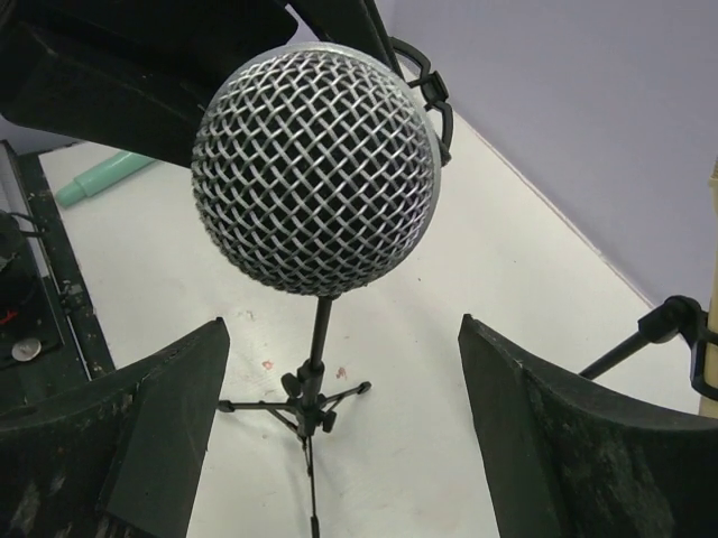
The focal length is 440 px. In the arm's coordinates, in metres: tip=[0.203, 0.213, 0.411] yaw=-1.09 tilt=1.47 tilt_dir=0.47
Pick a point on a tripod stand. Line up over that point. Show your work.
Tripod stand: pixel (305, 402)
Where the gripper would land: (344, 329)
Offset right in the image ≈ -0.011 m
Offset up in the image ≈ 0.060 m (as if seen from straight overhead; perspective puts the point's pixel below the landing spot)
Image right, in the arm's axes = (cos(yaw), sin(yaw)) = (cos(-1.09), sin(-1.09)) = (0.462, -0.887)
Image up, in the arm's axes = (-sin(yaw), cos(yaw)) = (0.887, 0.462)
Move = offset right · image right + offset up · image up = -0.011 · (0.462, -0.887) + 0.060 · (0.887, 0.462) = (0.048, 0.037) m
Goal = tip + move = (0.203, 0.213) + (0.048, 0.037) = (0.251, 0.250) m
Distance to move = √(0.048² + 0.037²) = 0.061 m
Lined up already (within 0.02 m)? 0.061 ≥ 0.02, so no
